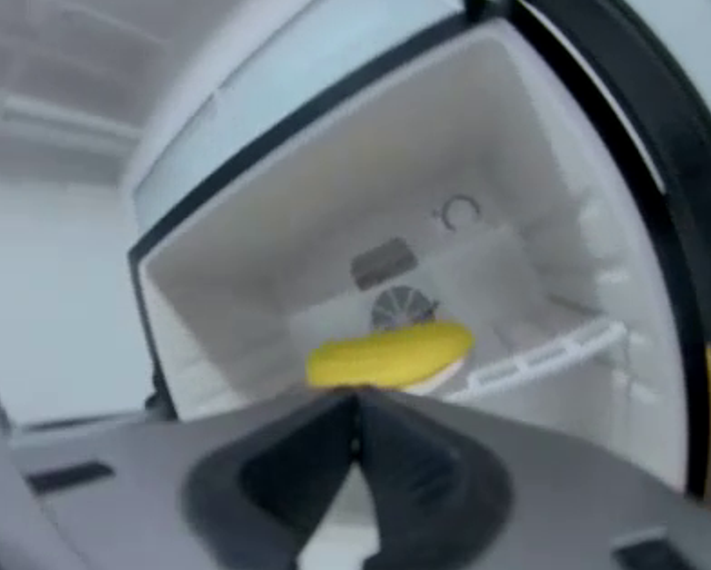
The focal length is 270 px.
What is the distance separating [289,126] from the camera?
162 mm

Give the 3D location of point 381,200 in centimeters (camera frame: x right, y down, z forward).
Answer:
(3.2, -10.0, 31.4)

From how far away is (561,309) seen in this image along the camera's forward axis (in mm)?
237

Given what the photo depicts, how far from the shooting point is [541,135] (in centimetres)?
13.4

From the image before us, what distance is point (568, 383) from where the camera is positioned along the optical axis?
279mm

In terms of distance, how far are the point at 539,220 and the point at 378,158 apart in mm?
150

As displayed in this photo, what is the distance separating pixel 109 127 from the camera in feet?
4.05

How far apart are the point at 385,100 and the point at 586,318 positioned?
0.22 m

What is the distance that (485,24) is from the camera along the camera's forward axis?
0.368ft

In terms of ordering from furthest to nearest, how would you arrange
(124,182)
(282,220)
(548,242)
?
(124,182)
(282,220)
(548,242)

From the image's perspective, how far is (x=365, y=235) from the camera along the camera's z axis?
14.36 inches

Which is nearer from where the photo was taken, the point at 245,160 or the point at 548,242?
the point at 245,160

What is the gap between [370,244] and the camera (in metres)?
0.36

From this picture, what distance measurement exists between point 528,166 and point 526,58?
0.274 feet

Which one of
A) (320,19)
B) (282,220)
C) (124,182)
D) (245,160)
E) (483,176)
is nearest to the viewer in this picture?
(245,160)

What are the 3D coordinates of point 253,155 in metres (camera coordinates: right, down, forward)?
(-0.073, -0.091, 0.174)

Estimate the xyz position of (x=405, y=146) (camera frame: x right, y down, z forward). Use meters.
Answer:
(0.042, -0.116, 0.210)

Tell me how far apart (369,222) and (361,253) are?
0.04 metres

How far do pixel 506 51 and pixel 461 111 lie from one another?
0.208 ft

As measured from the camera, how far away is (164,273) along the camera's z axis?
0.835 ft

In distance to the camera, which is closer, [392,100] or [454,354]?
[392,100]
